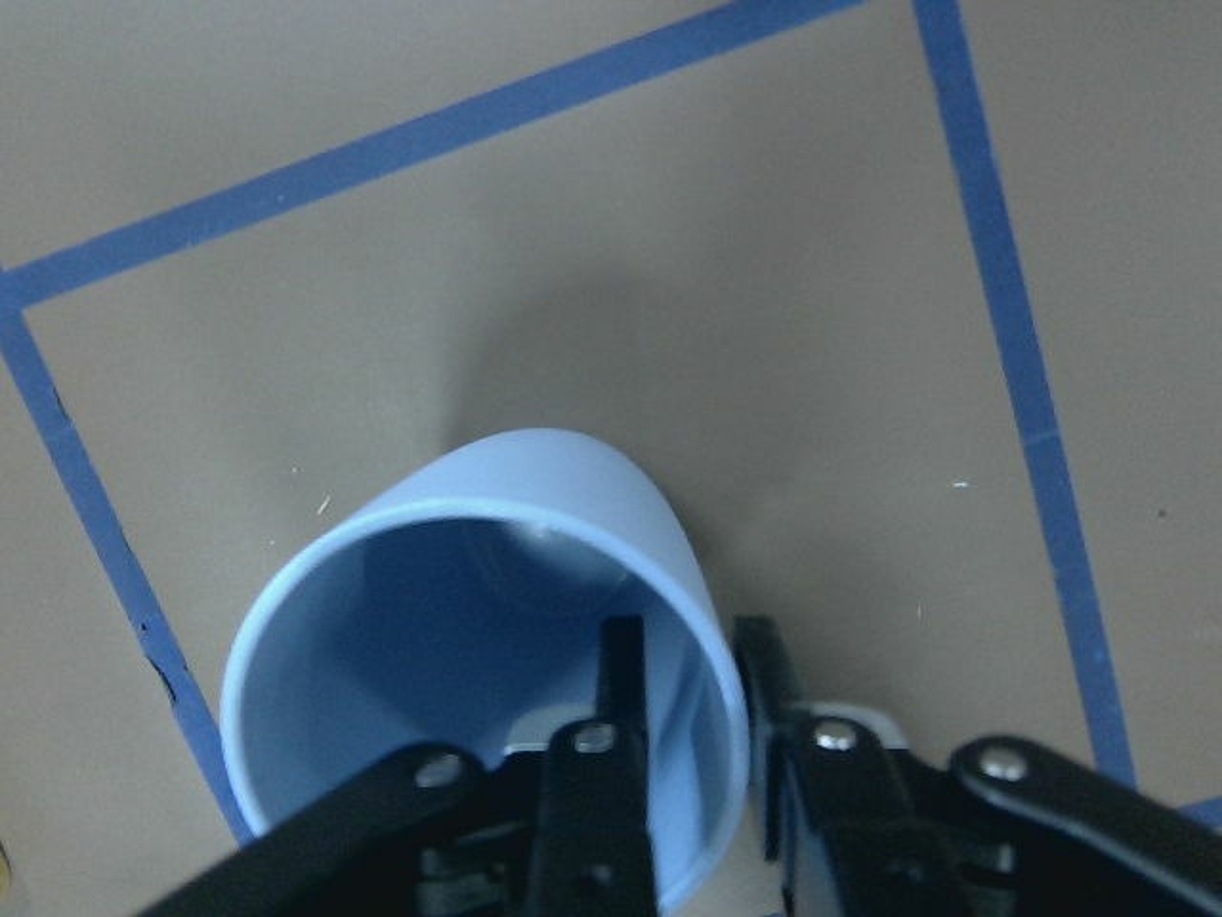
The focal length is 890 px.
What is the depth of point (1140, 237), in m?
0.21
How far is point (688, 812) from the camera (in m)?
0.15
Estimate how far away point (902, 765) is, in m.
0.12
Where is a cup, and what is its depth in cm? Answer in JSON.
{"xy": [478, 631], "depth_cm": 21.9}
